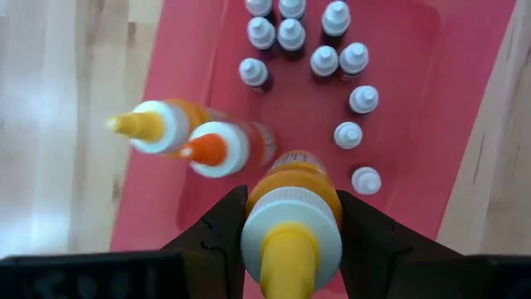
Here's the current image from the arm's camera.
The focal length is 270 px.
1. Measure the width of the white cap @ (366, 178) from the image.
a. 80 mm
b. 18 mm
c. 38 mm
b
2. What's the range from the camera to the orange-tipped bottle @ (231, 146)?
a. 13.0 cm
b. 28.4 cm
a
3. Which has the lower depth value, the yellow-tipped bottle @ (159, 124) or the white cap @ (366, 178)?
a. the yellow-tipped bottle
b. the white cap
a
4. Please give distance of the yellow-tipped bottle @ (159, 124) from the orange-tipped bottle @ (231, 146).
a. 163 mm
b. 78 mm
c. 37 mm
c
